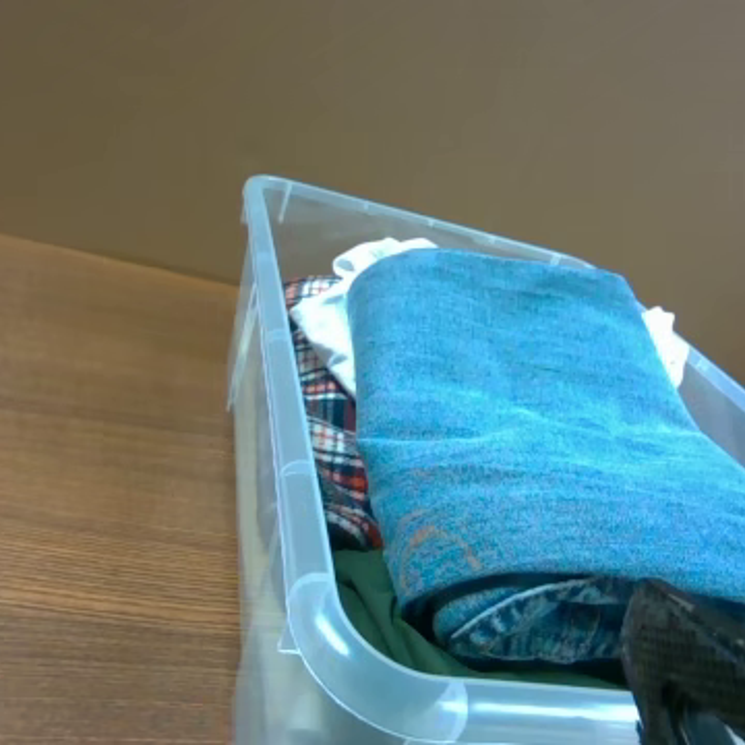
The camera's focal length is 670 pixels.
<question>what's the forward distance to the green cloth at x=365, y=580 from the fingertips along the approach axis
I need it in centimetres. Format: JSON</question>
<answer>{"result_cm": 11.7}</answer>
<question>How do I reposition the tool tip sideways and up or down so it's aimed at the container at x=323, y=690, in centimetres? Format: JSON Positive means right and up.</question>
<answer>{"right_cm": 0.5, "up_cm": -4.9}</answer>
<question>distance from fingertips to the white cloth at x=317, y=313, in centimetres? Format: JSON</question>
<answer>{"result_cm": 27.7}</answer>
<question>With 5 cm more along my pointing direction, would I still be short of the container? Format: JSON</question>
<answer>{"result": false}</answer>
